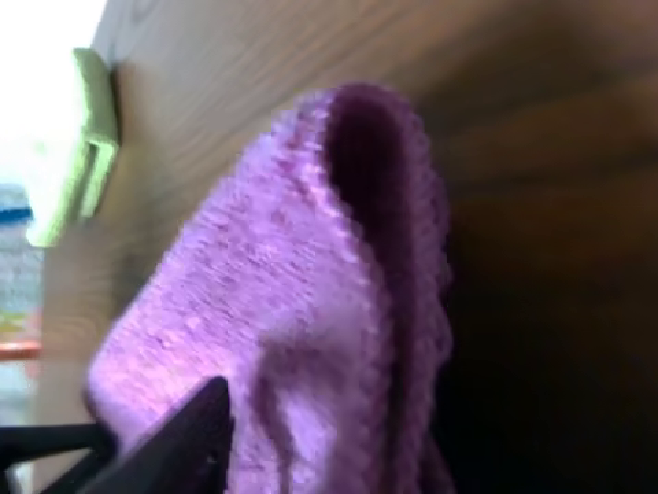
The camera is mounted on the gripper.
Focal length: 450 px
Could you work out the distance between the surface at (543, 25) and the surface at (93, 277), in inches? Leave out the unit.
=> 16.6
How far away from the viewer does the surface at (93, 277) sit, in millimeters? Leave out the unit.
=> 407
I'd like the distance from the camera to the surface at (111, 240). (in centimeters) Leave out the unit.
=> 35.2
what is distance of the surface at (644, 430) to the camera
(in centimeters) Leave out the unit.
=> 6.5
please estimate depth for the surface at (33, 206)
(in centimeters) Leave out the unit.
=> 41.7
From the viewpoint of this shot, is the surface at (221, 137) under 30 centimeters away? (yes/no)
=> yes
